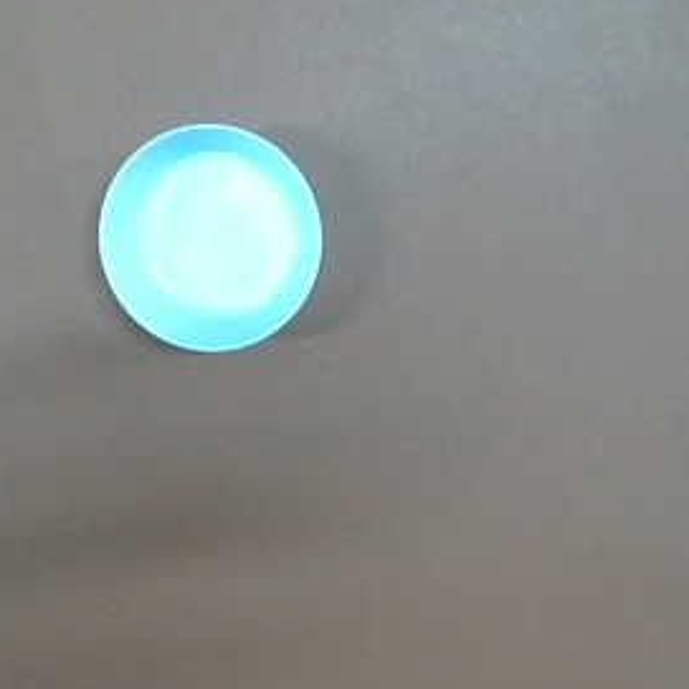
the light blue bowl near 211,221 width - 0.121 metres.
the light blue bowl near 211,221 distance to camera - 0.558 metres.
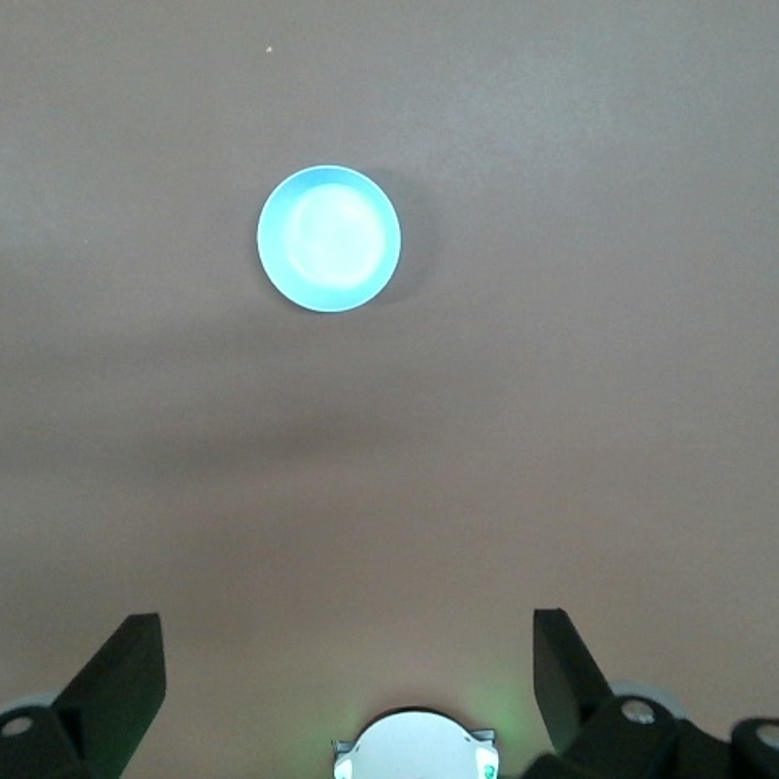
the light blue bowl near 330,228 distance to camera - 0.557 metres.
